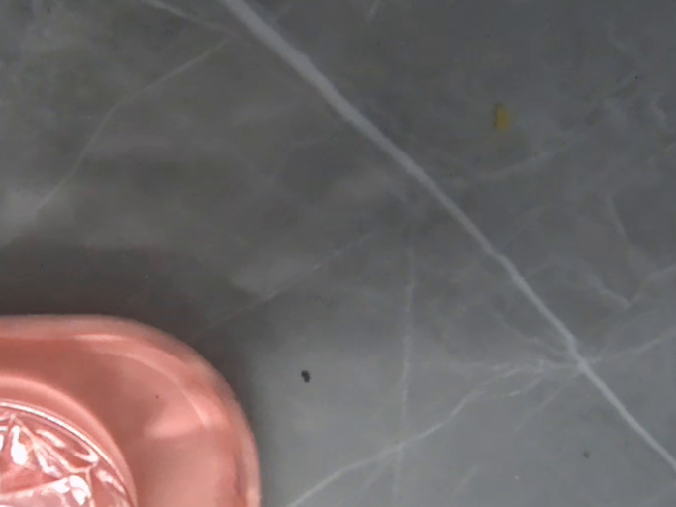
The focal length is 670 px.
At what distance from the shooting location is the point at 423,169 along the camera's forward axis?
0.15 m

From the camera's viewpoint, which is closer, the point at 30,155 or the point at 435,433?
the point at 30,155

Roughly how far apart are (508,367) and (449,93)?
0.06 m

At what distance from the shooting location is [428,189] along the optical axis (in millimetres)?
155

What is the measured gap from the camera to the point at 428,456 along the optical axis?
0.524 feet

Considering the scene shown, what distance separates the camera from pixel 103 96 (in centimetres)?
13.6

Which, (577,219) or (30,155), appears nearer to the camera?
(30,155)

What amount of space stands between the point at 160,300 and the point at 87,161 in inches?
1.23

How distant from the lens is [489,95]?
157 millimetres

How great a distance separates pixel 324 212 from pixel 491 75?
0.04 metres

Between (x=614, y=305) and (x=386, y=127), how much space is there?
0.06 metres

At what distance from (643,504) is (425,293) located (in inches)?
2.84

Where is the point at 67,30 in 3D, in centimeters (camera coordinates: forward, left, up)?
(13.3, 5.5, 4.2)

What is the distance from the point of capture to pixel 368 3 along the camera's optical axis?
14.9 cm

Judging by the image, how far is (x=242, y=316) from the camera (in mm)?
146

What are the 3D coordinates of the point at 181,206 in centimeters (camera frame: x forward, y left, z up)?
(14.1, 3.3, 0.9)

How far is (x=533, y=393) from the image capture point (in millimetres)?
165

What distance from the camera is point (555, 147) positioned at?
0.16m

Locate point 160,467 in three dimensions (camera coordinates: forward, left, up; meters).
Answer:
(0.141, 0.039, -0.045)

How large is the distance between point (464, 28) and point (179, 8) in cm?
5.8

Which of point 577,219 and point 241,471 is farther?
point 577,219
